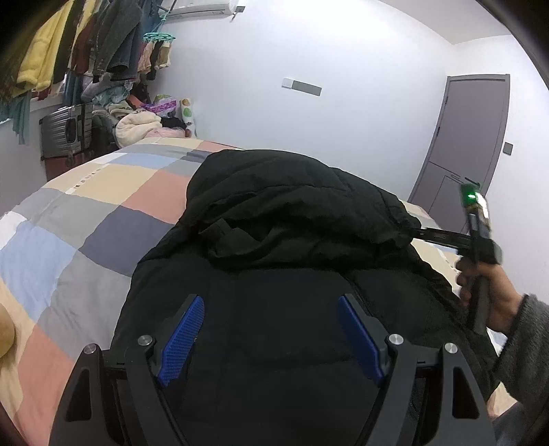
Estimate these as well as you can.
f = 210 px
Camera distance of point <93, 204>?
Roughly 358 millimetres from the viewpoint.
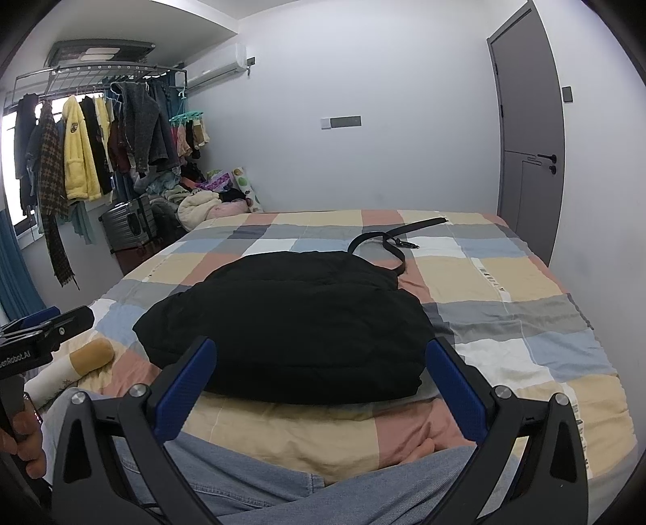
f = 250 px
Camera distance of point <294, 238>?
Roughly 1028 millimetres from the viewpoint.
